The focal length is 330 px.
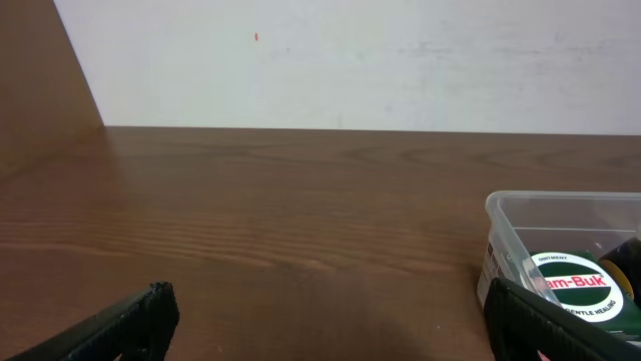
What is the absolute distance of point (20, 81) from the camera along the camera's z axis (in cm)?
52.3

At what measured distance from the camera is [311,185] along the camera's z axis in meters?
0.46

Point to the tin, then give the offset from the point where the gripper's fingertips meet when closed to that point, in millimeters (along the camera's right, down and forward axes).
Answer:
[571, 284], offset (168, 36, 121)

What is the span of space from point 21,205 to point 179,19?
370 millimetres

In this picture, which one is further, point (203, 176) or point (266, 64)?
point (266, 64)

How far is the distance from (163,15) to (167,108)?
6.78 inches

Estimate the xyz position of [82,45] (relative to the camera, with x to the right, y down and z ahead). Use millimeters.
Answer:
(-448, -252, 598)

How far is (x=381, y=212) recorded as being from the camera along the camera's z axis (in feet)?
1.32

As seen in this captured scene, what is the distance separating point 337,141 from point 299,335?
37.1cm

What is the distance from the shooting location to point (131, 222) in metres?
0.40

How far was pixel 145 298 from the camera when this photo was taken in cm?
8.1

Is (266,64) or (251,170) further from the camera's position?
(266,64)

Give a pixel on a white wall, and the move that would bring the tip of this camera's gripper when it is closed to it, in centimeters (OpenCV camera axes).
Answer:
(350, 60), offset (4.6, -23.9, 45.7)

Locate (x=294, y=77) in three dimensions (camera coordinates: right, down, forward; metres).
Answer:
(-0.051, -0.185, 0.580)

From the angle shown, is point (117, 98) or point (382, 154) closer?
point (382, 154)

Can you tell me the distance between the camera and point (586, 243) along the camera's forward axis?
286mm

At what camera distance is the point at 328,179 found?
47.3 cm

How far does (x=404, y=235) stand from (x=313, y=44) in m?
0.36

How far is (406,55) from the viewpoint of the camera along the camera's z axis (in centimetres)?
53.6
